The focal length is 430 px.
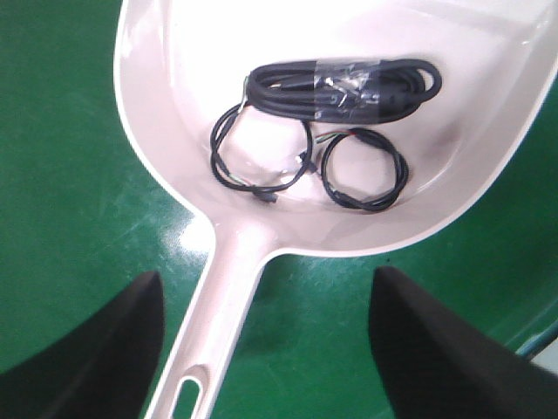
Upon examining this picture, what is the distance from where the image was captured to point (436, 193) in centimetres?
23.7

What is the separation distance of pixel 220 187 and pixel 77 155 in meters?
0.122

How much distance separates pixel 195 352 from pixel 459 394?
177mm

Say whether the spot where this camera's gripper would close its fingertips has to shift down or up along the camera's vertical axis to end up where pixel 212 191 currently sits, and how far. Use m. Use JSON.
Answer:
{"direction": "up", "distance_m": 0.029}

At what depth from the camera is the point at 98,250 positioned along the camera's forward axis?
0.322 m

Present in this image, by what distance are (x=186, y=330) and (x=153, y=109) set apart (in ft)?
0.422

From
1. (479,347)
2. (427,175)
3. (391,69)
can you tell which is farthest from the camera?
(427,175)

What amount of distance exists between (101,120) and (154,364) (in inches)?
9.29

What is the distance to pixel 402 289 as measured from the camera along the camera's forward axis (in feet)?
0.338

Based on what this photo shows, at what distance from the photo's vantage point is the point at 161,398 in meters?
0.224

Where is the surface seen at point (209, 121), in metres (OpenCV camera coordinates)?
(-0.037, -0.045, 0.282)

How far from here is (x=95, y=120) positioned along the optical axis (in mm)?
306

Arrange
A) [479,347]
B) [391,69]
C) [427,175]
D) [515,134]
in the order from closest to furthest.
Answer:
1. [479,347]
2. [515,134]
3. [391,69]
4. [427,175]

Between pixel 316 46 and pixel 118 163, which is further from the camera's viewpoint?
pixel 118 163

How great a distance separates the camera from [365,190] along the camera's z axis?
26.4 centimetres

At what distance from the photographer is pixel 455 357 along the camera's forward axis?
0.249 ft

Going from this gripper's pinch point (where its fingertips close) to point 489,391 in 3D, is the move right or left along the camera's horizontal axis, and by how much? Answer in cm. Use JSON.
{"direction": "right", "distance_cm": 3.4}

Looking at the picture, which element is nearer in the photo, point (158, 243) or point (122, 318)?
point (122, 318)

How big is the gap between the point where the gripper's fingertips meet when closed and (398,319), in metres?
0.037

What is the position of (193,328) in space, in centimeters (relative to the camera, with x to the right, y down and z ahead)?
(-3.7, 7.1, 22.3)

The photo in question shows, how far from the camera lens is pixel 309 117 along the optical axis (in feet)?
0.816

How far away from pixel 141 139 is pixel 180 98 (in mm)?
55

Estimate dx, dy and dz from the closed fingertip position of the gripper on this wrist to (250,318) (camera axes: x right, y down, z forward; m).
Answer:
(-0.011, 0.058, 0.177)

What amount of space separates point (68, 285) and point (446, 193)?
27.8cm

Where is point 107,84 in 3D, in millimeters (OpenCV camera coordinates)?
(-109, -73, 300)

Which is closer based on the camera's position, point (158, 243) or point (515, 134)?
point (515, 134)

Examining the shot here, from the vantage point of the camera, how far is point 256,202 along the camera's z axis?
26.5 centimetres
